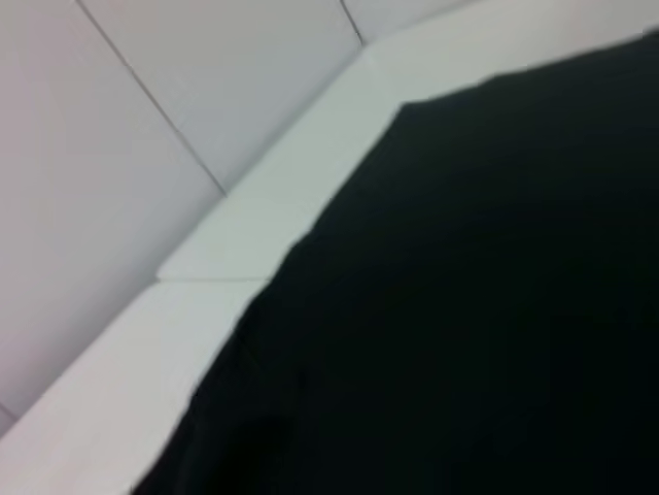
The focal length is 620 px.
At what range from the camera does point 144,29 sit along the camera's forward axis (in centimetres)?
82.5

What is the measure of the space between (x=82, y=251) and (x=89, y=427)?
0.274 metres

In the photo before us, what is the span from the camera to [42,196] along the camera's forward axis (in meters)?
0.752

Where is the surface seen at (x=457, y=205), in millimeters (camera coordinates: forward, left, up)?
(522, -102, 36)

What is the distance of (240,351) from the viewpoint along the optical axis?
527mm

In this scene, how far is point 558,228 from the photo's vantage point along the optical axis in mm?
429

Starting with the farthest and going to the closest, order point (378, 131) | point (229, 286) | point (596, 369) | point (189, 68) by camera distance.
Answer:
point (189, 68), point (378, 131), point (229, 286), point (596, 369)

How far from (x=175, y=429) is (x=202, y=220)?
1.494 feet

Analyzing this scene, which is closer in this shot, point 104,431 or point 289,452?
point 289,452

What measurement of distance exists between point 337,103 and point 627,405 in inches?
28.32

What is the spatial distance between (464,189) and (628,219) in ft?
0.523

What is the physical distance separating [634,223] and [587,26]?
360mm

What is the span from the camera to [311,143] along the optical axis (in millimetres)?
864

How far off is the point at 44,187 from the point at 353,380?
51.6 centimetres

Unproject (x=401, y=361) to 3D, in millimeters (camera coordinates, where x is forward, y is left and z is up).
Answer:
(411, -43, -74)

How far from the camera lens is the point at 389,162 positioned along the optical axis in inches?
26.15

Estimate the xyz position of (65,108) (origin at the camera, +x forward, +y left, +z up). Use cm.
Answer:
(76.4, 32.8, 17.0)

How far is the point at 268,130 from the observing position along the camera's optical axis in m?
0.971

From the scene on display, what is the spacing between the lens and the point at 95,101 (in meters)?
0.787

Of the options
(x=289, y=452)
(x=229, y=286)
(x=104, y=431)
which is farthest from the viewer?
(x=229, y=286)

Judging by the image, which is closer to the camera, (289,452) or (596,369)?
(596,369)

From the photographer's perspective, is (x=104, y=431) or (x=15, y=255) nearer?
(x=104, y=431)

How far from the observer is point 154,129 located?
843 mm
